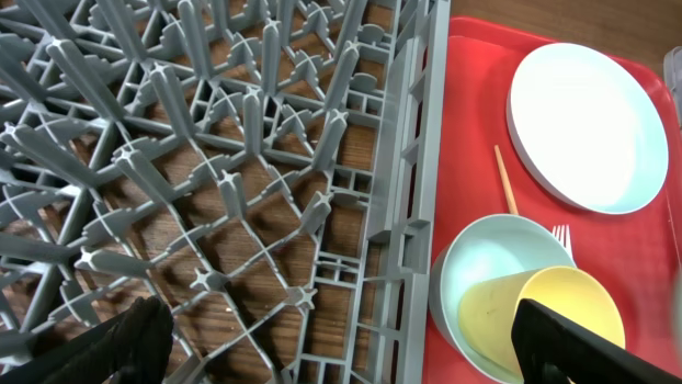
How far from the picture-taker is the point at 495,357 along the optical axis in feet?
0.743

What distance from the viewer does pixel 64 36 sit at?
0.841ft

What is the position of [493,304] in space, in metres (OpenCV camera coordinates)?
(0.100, 0.074, 0.231)

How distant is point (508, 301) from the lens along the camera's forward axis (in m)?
0.218

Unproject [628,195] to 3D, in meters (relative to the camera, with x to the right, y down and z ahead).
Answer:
(0.285, 0.004, 0.347)

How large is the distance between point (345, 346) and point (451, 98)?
244mm

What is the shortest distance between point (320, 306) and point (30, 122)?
0.794 ft

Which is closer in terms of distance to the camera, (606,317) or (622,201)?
(606,317)

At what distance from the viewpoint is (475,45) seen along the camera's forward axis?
0.369 metres

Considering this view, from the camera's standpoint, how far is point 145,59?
0.894 feet

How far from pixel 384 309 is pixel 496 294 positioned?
79mm

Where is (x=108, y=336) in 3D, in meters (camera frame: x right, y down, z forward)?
(-0.047, 0.029, 0.072)

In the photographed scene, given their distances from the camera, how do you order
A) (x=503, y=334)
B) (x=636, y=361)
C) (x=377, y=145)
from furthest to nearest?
(x=377, y=145) > (x=503, y=334) > (x=636, y=361)

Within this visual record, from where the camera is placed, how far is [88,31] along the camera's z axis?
0.269 metres

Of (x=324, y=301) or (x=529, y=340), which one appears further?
(x=324, y=301)

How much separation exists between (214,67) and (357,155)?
137 mm

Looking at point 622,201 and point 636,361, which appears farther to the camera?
point 622,201

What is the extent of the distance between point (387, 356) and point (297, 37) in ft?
0.865

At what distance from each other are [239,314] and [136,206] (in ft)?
0.358

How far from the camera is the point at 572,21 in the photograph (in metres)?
0.422

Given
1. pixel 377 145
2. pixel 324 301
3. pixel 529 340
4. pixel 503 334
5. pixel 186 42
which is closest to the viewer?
pixel 529 340

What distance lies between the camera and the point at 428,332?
0.911ft

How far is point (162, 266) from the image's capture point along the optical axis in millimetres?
252
